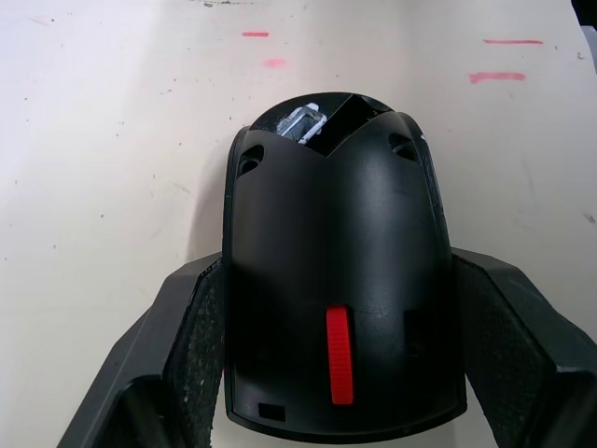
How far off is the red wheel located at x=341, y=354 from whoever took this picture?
about 7.4 cm
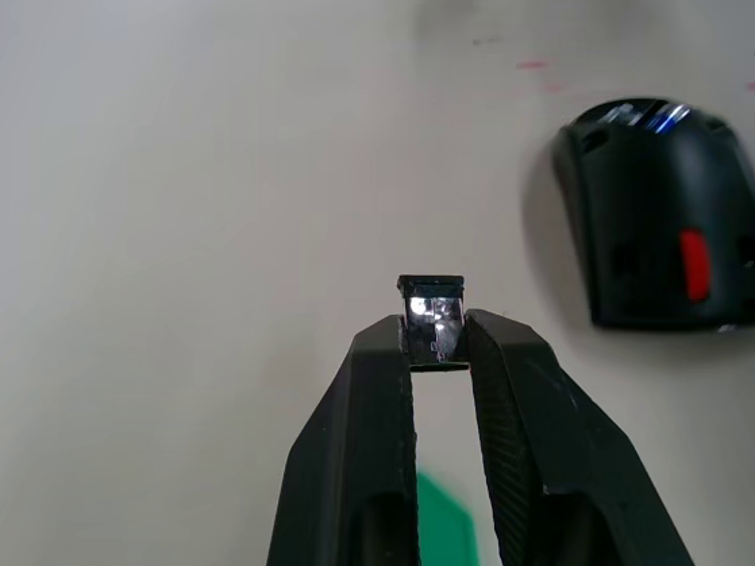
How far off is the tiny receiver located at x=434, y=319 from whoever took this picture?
about 10.1 cm
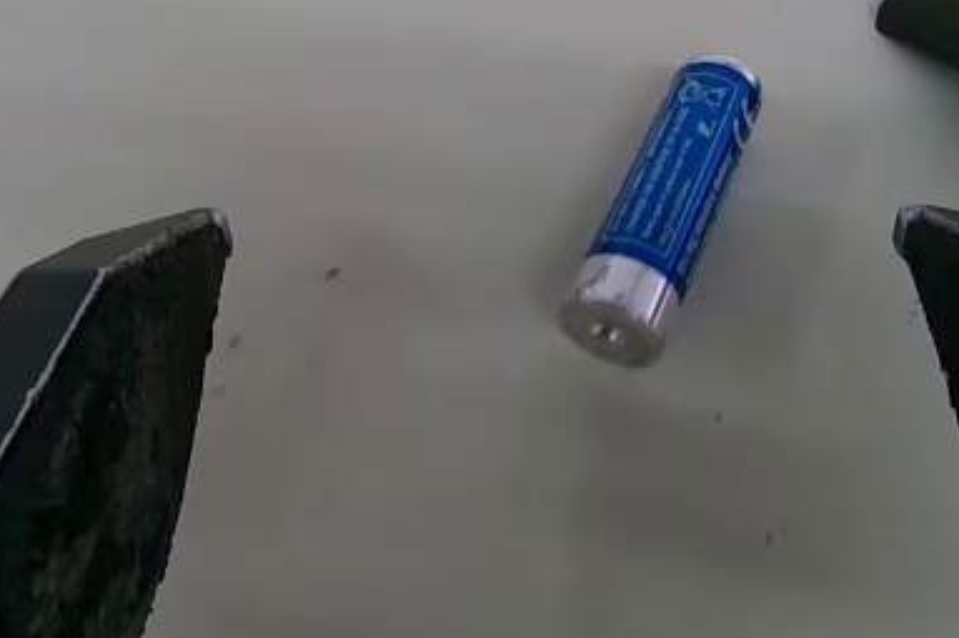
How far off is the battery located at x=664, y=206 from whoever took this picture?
about 13.3 cm
